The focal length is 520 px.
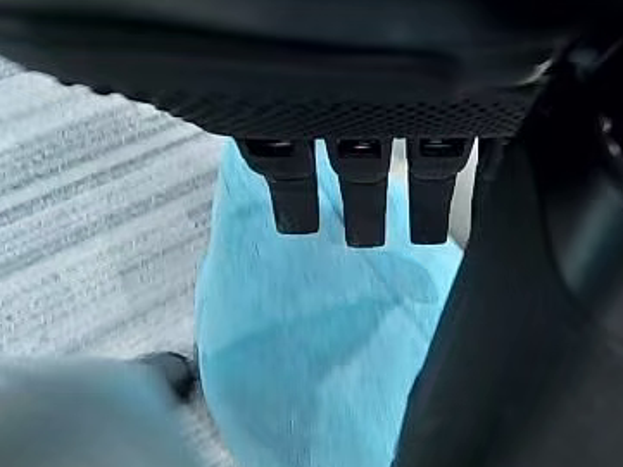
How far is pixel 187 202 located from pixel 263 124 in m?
0.605

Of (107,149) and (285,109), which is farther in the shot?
(107,149)

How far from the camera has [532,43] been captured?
55mm

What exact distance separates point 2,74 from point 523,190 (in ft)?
2.480

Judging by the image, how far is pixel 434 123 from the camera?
77 mm

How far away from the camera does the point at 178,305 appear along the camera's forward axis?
2.175ft

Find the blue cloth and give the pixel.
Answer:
(301, 362)

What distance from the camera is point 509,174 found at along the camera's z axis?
6.4 cm

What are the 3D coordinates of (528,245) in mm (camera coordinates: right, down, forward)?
(26, 2, 59)

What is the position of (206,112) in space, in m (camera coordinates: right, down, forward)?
(-0.016, -0.019, 0.086)

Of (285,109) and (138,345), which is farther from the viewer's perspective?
(138,345)

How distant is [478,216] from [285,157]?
0.203 ft

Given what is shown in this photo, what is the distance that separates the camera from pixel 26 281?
66.3 cm

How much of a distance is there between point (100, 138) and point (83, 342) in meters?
0.236

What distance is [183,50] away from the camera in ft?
0.204

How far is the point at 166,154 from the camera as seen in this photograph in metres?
0.681

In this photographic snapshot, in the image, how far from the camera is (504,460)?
6.8cm
